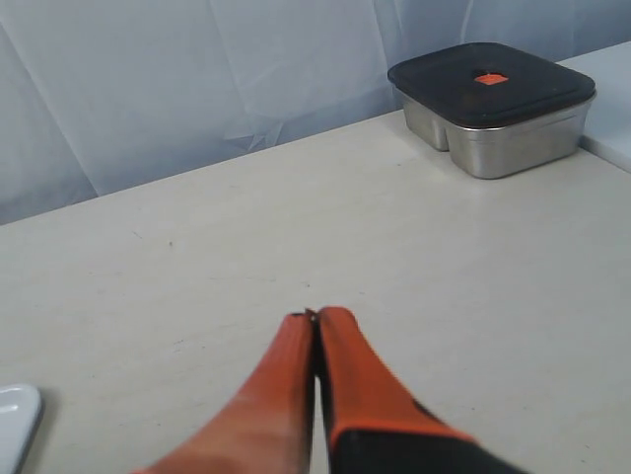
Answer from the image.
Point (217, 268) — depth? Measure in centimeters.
Close to 45.9 centimeters.
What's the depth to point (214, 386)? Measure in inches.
13.5 inches or so.
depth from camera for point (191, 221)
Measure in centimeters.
I'd estimate 54.1 centimeters.
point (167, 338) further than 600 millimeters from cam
no
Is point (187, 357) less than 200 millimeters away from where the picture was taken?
no
